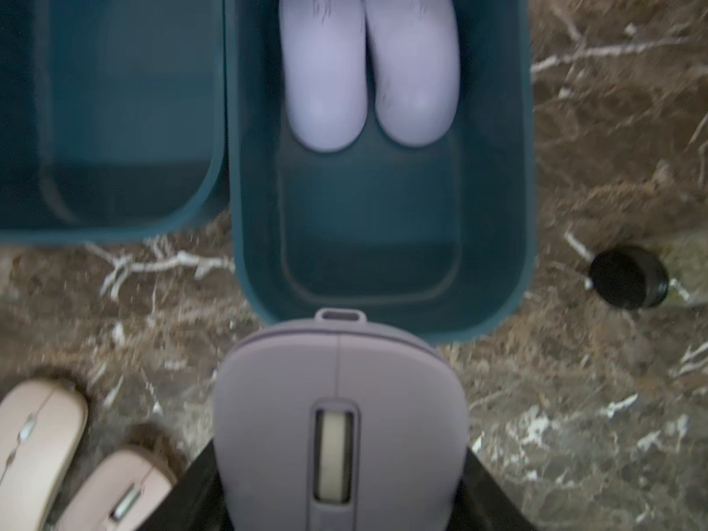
Query: What is the depth value of pixel <672, 111>? No need to be exact.
Result: Around 25 centimetres.
Query: Let me know whether pixel <551, 339> is farther from the camera than 40 centimetres. (Y/N)
Result: N
Query: How far does pixel <604, 176> sit from pixel <71, 208>? No need to be exact.
Result: ~40 centimetres
Query: Between pixel <484, 127> and pixel <247, 76>, what's closest to the camera?
Result: I'd say pixel <247, 76>.
Query: What is the Euclidean distance between pixel <247, 76> and pixel <484, 127>? No need to be exact.
Result: roughly 15 centimetres
Query: How far away does pixel <20, 131> sit from the point where this was shot? No need to be exact.
Result: 19 centimetres from the camera.
Query: Which is nearest the camera out of pixel <604, 176> and pixel <71, 208>?
Result: Pixel <71, 208> is the nearer one.
Query: Estimate how far pixel <672, 111> lies from pixel <551, 339> in the physical scene. No need to be exact.
Result: Roughly 19 centimetres in a straight line.
